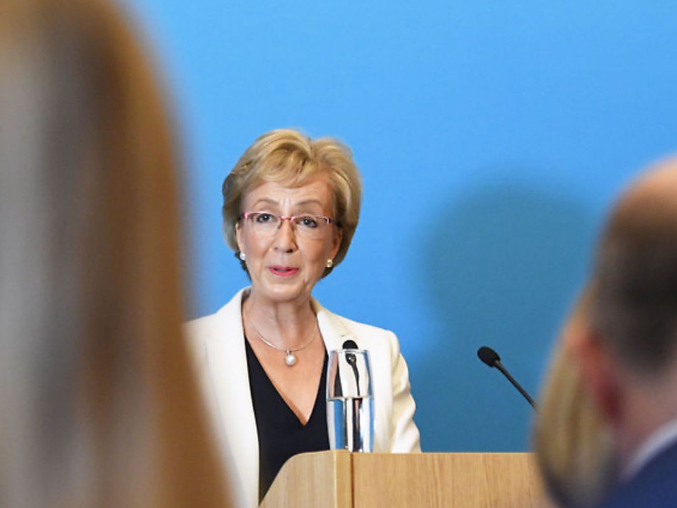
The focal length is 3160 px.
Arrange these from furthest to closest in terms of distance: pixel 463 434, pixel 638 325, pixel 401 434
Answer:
pixel 463 434 > pixel 401 434 > pixel 638 325

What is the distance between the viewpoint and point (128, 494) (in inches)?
68.4

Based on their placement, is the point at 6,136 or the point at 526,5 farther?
the point at 526,5

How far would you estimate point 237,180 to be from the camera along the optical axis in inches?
393

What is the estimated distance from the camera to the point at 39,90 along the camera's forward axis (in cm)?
178

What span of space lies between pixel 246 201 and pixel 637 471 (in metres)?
8.30

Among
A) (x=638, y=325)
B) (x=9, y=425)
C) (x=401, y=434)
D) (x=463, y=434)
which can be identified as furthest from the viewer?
(x=463, y=434)

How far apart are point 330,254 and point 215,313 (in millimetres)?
450

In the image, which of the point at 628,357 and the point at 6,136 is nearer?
the point at 6,136

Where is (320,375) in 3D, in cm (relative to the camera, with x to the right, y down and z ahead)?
(-6, 37, 976)

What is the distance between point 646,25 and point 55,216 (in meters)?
9.96

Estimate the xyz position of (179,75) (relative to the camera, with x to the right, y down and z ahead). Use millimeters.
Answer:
(-518, -582, 10304)

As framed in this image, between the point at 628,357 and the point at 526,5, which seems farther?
the point at 526,5

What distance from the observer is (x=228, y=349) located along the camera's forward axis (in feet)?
31.1

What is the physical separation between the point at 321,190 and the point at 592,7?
1879mm

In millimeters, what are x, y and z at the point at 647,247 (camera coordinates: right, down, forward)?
(209, -4, 2149)

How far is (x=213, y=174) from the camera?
34.5 ft

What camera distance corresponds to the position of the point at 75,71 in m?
1.81

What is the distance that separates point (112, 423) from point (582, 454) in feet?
2.33

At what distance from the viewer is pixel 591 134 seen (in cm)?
1144

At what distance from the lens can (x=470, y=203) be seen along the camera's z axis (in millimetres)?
11124

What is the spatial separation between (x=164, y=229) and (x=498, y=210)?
9.40 metres

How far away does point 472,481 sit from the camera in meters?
5.85
